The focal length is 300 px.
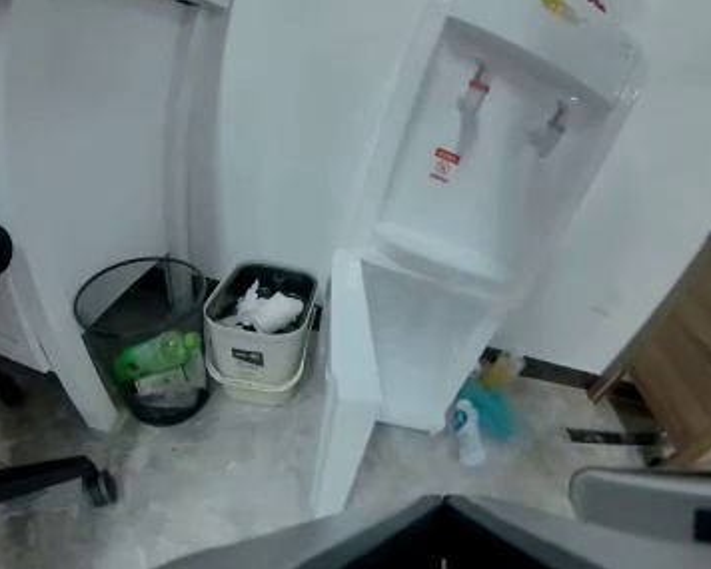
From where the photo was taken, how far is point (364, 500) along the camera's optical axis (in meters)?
0.484

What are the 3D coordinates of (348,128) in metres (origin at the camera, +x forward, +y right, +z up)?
(0.608, -0.023, 0.315)

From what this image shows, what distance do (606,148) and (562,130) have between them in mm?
79

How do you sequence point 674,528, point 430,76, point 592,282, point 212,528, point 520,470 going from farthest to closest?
point 592,282 → point 520,470 → point 212,528 → point 430,76 → point 674,528

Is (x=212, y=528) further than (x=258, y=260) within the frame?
No

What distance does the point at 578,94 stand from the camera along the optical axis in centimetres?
30.3

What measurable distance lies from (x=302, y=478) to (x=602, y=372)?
3.395ft

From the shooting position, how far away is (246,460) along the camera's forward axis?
52.3 cm

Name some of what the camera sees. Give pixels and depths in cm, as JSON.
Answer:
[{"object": "open door", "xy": [344, 374], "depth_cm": 25.7}]

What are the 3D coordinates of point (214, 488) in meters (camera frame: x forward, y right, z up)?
(0.468, -0.276, -0.351)

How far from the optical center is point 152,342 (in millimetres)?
515

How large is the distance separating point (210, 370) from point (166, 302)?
0.345 metres

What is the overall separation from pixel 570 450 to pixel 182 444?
96.8cm

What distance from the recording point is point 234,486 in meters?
0.477

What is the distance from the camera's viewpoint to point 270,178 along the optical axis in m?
0.678

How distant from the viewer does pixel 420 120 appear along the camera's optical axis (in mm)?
377

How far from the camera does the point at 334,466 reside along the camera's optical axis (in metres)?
0.289

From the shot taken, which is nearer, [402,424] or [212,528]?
[212,528]
